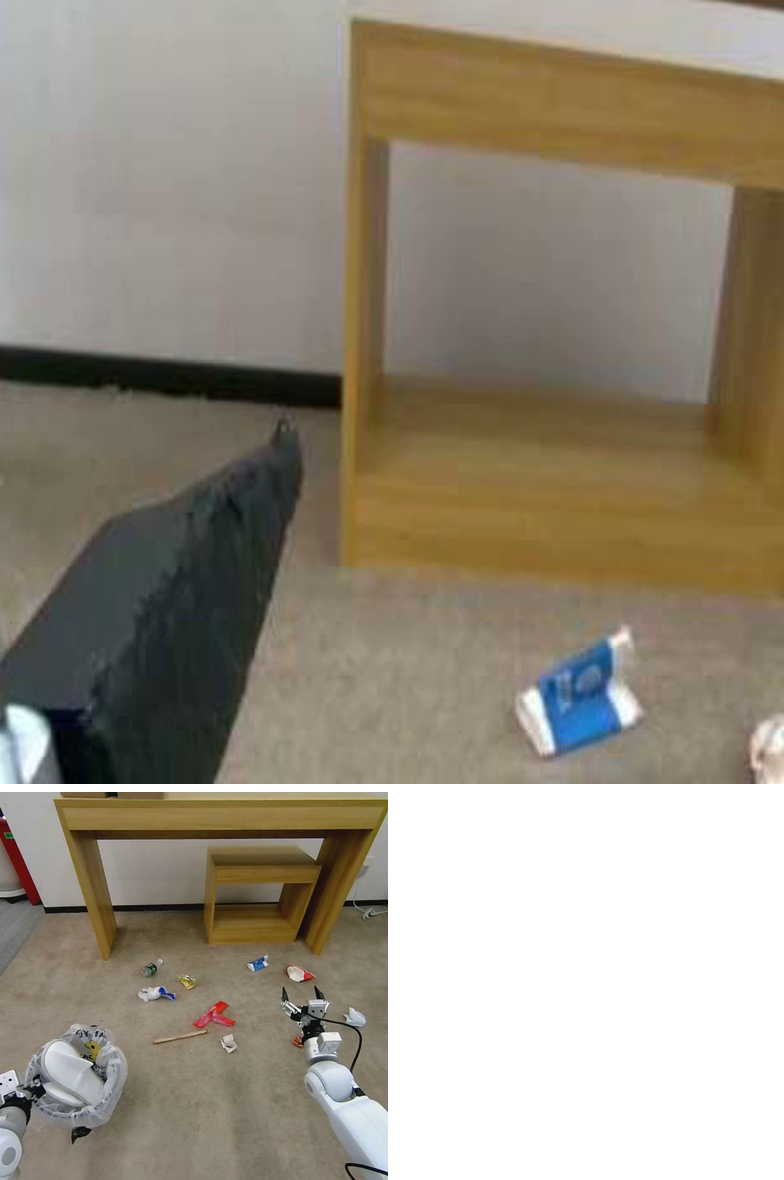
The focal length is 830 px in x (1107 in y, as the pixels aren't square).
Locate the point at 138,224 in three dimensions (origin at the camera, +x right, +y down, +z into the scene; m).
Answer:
(-0.409, -0.204, 1.467)

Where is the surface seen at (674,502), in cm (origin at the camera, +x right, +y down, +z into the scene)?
(36.3, 10.7, 99.6)

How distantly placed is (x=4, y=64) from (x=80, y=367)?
0.37m

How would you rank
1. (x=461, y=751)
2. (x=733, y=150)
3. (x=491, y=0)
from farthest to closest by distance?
(x=491, y=0) > (x=733, y=150) > (x=461, y=751)

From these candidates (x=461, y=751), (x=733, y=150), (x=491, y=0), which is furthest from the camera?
(x=491, y=0)

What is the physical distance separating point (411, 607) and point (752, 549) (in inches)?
17.28

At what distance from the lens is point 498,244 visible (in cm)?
141.4

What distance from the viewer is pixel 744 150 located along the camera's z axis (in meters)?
0.90

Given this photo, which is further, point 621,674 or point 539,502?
point 539,502

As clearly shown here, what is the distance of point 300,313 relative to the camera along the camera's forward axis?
1.47 meters

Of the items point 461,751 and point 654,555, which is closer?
point 461,751

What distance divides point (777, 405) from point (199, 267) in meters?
0.96

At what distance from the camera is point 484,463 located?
3.531ft

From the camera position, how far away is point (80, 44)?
1.42 m

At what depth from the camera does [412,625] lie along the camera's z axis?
913mm

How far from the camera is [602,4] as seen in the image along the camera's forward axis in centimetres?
134.7

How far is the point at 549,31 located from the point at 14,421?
3.178 feet

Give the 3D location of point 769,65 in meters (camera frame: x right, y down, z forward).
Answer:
(0.647, -0.424, 1.331)

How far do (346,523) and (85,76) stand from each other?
77.0 cm

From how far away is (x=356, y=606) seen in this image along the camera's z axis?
0.94 meters

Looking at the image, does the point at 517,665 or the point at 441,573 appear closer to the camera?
the point at 517,665

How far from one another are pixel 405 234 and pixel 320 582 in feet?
1.92

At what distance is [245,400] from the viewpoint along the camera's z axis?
1.49 m
